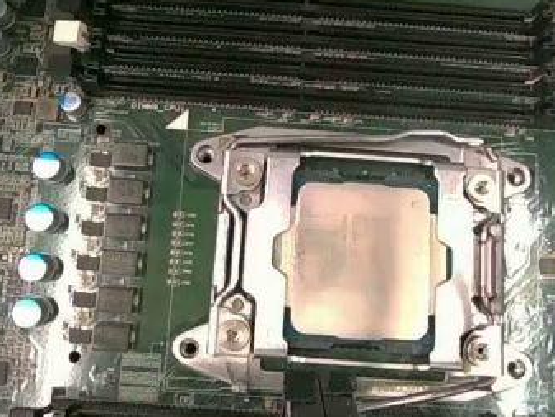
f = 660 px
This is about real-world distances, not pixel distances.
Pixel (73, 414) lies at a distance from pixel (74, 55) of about 10.0 cm.
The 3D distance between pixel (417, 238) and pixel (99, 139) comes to 9.8 cm.
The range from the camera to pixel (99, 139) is 19.4 cm.
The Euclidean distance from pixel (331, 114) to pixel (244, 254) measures 5.0 cm.
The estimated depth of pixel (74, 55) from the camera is 18.5 cm.
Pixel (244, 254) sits 18.8 cm from the camera.
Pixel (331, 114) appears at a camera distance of 19.8 cm.
